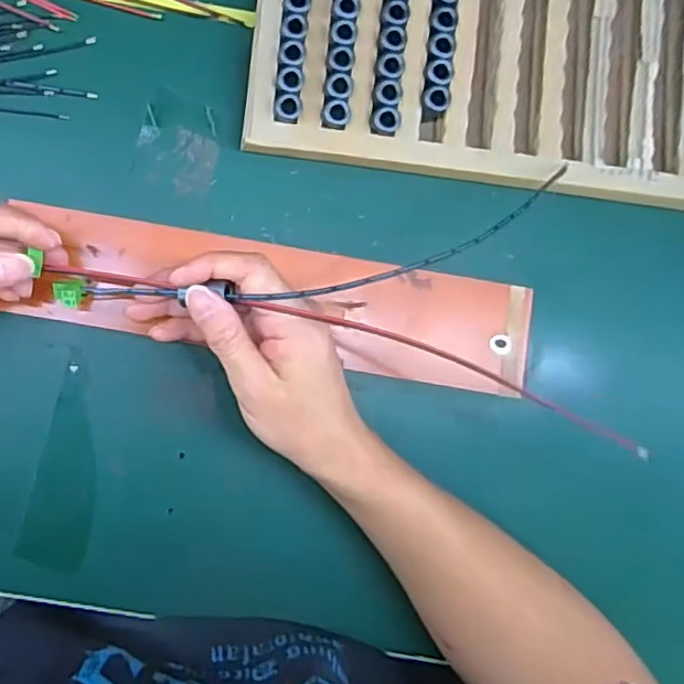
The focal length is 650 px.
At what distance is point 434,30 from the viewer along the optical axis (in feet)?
1.383

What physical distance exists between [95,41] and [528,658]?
0.442 metres

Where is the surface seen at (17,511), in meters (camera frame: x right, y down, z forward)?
(-0.207, 0.106, 0.390)

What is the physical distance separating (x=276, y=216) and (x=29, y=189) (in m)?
0.165

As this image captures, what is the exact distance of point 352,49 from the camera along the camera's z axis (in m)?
0.408

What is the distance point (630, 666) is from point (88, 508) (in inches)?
12.21

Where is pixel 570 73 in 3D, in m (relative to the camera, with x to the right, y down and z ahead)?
(0.141, -0.180, 0.460)

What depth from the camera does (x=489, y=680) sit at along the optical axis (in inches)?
16.65

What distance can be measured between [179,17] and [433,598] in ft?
1.285

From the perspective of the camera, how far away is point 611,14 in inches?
18.14

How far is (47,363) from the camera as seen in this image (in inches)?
15.34

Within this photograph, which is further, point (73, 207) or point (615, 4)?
point (615, 4)

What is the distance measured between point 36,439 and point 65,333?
6.9 centimetres

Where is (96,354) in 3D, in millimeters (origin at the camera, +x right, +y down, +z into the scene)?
(-161, 8, 401)

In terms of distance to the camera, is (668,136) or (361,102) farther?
(668,136)

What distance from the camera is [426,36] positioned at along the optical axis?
1.381ft

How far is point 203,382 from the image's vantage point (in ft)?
1.389

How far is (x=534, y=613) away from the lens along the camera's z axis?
0.411m

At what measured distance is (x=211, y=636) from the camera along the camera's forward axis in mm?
414

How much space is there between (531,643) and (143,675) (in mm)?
206

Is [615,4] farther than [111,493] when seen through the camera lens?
Yes
